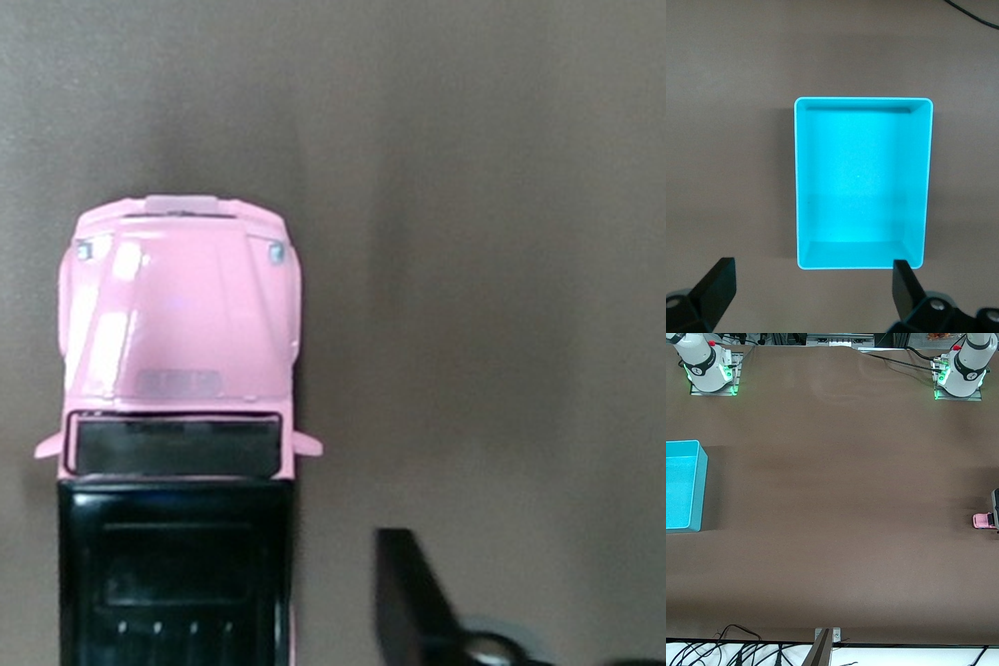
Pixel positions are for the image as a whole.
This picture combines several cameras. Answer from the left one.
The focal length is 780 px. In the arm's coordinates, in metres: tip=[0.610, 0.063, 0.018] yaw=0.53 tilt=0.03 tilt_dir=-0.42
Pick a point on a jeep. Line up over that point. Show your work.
Jeep: at (180, 374)
Going straight down, the gripper lands at: (171, 554)
Offset right in the picture ≈ 0.003 m
Offset up in the picture ≈ 0.041 m
Picture right, in the arm's axes = (cos(yaw), sin(yaw)) = (cos(0.53), sin(0.53)) = (0.863, 0.506)
Picture up, in the arm's axes = (-sin(yaw), cos(yaw)) = (-0.506, 0.863)
Move = offset right × picture right + offset up × picture up = 0.003 × (0.863, 0.506) + 0.041 × (-0.506, 0.863) = (-0.018, 0.037) m
New position = tip + move = (0.610, 0.063) + (-0.018, 0.037) = (0.592, 0.100) m
Distance to move = √((-0.018)² + 0.037²) = 0.041 m
Already lined up (within 0.02 m)? 0.041 ≥ 0.02, so no
